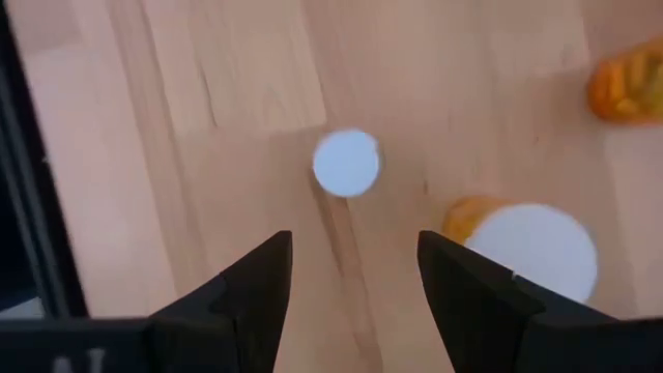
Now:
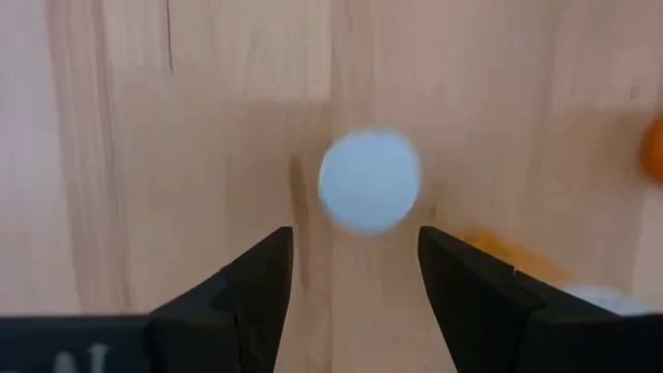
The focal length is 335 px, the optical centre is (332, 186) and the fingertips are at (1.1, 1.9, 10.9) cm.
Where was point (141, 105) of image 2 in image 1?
[200, 155]
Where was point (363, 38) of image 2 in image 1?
[341, 72]
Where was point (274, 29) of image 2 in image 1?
[278, 82]
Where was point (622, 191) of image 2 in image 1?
[583, 137]
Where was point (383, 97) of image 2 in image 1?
[365, 110]
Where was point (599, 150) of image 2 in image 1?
[552, 108]
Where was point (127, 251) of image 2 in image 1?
[207, 259]
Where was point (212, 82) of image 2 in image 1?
[244, 128]
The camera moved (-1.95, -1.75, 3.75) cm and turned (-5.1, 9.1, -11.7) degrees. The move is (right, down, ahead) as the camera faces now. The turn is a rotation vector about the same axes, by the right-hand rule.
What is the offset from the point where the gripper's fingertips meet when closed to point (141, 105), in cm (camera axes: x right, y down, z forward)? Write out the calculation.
Match in image 1: (200, 155)
Lens distortion: small, but the shift is too small to rely on once the turn is undone
Depth by eye ≈ 12.3 cm
Right of the camera = (x - centre x) · depth / focal length = (141 - 332) · 12.3 / 335 = -7.0 cm
Down from the camera = (y - centre y) · depth / focal length = (105 - 186) · 12.3 / 335 = -3.0 cm
From the fingertips = (right, down, depth) - fingertips = (-7.0, -3.0, 12.3) - (1.1, 1.9, 10.9) = (-8.1, -4.9, 1.4) cm
Would the fingertips close on that exact spot? no
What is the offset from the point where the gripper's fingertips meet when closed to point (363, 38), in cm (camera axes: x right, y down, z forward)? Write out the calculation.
Match in image 1: (341, 72)
Lens distortion: small
Corrected for the turn = (341, 72) rotated by (5.1, -9.1, 11.7) degrees = (314, 36)
Parallax in x = 314 - 363 = -49 px
Pixels from centre = 314 - 332 = -18 px
Depth = (focal length · move right - pixels from centre · move ahead) / parallax = (335 · (-1.95) - (-18) · 3.75) / (-49) = (-653.25 - (-67.5)) / (-49) = -585.75 / (-49) = 12.0 cm
Right of the camera = (x - centre x) · depth / focal length = (363 - 332) · 12.0 / 335 = 1.1 cm
Down from the camera = (y - centre y) · depth / focal length = (38 - 186) · 12.0 / 335 = -5.3 cm
From the fingertips = (right, down, depth) - fingertips = (1.1, -5.3, 12.0) - (1.1, 1.9, 10.9) = (0.0, -7.2, 1.1) cm
Would the fingertips close on that exact spot? no
